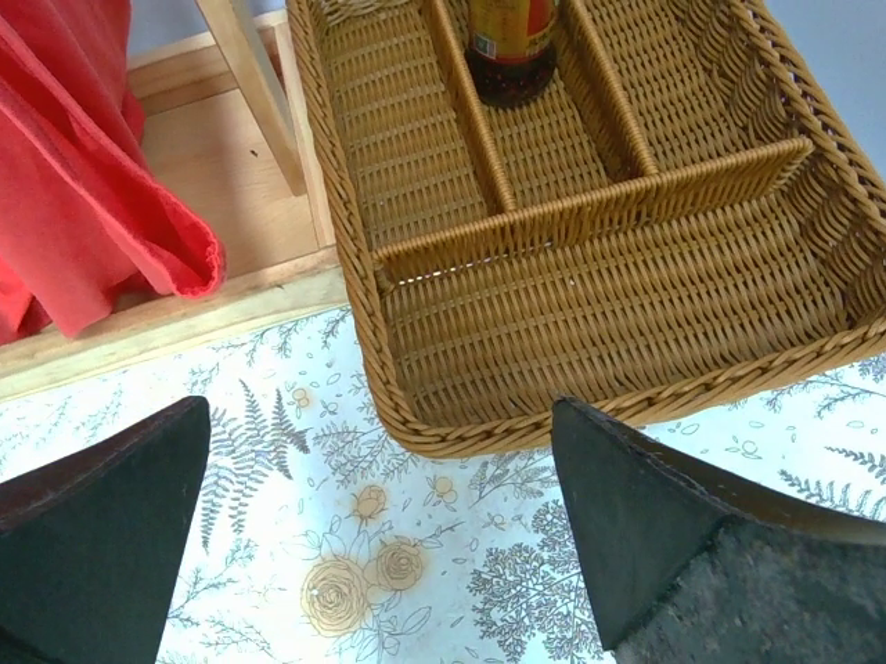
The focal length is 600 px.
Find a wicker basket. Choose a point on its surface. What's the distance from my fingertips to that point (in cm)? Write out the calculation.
Where the fingertips would meet: at (378, 409), depth ≈ 14.9 cm
Wicker basket: at (634, 245), depth ≈ 38.6 cm
Forward = object depth - fingertip depth = 38.6 - 14.9 = 23.7 cm
Right of the fingertips ≈ 16.4 cm
Down from the fingertips ≈ -7.8 cm
Total distance = √(forward² + right² + down²) = √(23.7² + 16.4² + (-7.8)²) = 29.9 cm
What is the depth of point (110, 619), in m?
0.096
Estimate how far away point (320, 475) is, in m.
0.370
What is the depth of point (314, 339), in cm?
40.4
